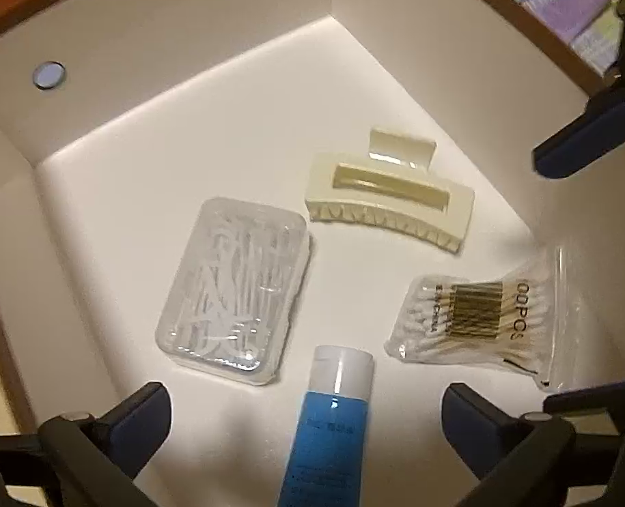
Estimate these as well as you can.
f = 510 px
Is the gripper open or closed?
The gripper is open, with its fingers spread apart.

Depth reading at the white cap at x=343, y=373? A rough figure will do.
0.22 m.

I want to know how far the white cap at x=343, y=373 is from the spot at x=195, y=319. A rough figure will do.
0.07 m.

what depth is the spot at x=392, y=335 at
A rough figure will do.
0.24 m.

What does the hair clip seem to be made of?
It seems to be made of shiny, hard plastic.

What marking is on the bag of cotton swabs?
A barcode and printed dark lettering

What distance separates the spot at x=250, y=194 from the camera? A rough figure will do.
0.29 m.

